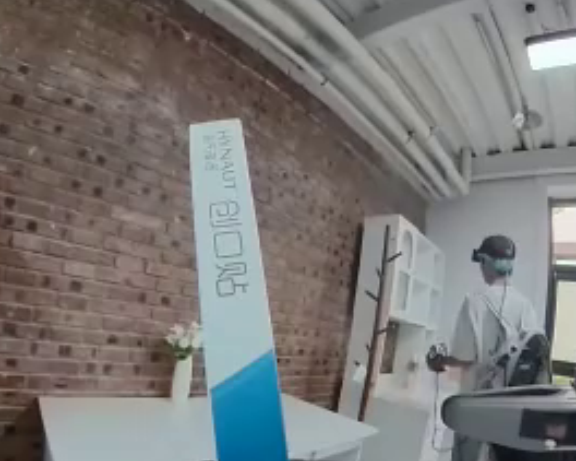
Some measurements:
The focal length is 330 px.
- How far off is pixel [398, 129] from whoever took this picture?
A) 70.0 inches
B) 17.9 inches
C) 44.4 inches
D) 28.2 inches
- A
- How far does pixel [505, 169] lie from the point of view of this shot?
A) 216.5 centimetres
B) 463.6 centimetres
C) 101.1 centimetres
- A
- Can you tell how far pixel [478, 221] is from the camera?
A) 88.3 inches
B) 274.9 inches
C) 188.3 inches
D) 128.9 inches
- A
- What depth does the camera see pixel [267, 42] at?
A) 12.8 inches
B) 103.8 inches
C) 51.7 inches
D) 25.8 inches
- C
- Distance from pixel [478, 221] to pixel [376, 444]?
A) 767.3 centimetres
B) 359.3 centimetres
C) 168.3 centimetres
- C
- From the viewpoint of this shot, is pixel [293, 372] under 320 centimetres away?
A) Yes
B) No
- A
